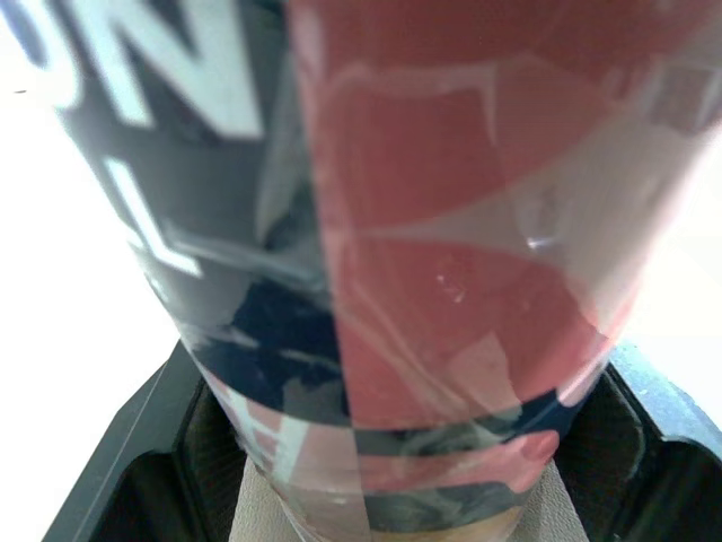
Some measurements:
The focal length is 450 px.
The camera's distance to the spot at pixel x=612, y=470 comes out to 2.5 in.
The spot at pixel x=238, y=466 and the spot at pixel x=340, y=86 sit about 2.7 in from each other.
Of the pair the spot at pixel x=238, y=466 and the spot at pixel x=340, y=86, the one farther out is the spot at pixel x=238, y=466.
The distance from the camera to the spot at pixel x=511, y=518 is 2.9 in.
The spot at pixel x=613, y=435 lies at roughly 2.5 in from the camera.
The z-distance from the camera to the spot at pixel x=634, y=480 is 2.4 in.
